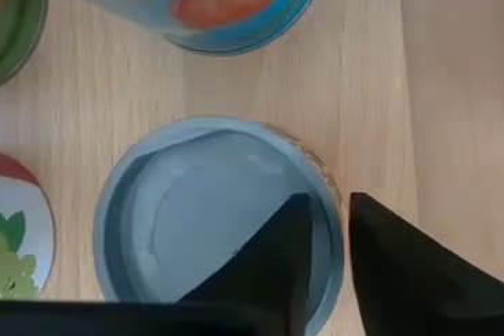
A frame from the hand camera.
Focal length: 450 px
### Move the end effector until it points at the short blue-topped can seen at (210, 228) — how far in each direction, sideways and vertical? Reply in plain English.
3.1 centimetres left and 1.4 centimetres down to line up with the short blue-topped can seen at (210, 228).

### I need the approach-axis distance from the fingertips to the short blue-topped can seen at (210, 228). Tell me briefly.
The short blue-topped can seen at (210, 228): 1.3 centimetres.

